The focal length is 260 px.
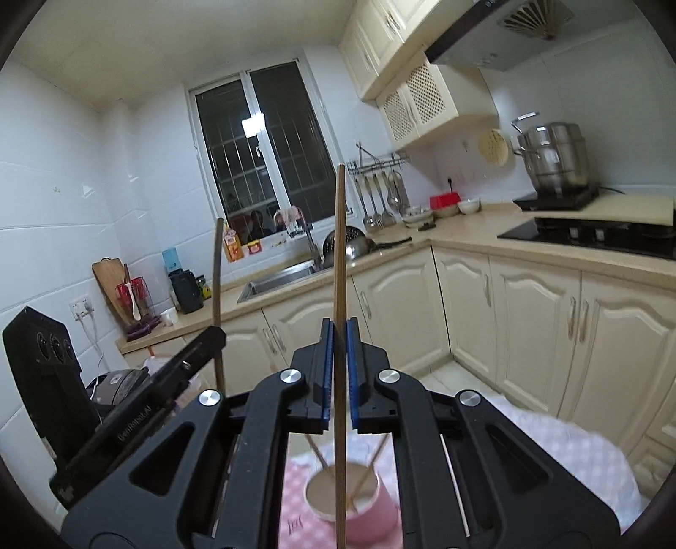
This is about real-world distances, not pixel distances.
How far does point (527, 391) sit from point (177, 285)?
177.0 cm

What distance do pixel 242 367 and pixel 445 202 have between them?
1.57 meters

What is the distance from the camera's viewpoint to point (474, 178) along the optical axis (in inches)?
57.65

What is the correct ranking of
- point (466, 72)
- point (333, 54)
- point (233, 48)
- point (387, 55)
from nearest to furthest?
point (466, 72), point (387, 55), point (233, 48), point (333, 54)

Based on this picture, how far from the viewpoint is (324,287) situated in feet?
3.79

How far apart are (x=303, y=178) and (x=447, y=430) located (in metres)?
1.79

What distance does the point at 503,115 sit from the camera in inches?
40.21

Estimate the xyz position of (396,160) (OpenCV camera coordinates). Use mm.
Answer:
(400, -712, 1739)

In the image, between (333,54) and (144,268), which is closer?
(144,268)

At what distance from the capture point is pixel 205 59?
122.7cm

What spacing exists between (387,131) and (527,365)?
5.506 feet

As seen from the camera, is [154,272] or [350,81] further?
[350,81]

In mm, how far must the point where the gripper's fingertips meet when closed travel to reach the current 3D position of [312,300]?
1036

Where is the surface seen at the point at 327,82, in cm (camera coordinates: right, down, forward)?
(-9.1, -127.7, 157.0)

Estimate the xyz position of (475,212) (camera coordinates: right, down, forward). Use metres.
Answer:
(0.869, -0.308, 1.502)

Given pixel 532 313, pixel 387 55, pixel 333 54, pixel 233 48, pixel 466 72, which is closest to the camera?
pixel 532 313

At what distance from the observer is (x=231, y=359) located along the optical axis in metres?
1.10

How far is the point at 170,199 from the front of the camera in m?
1.41

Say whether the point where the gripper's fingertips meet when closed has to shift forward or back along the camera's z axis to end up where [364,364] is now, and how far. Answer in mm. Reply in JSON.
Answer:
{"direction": "back", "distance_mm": 43}

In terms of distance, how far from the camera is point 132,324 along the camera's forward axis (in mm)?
1008

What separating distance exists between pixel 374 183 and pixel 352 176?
0.15m

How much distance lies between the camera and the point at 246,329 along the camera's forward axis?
1.10m

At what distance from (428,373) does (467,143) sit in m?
1.43

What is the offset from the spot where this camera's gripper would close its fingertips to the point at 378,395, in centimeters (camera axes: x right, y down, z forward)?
(1.1, 0.6, -5.5)

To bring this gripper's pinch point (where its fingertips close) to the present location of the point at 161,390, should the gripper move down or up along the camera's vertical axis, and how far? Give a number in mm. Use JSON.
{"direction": "down", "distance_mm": 29}

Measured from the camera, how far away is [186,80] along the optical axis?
1354 mm

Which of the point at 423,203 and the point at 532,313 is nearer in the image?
the point at 532,313
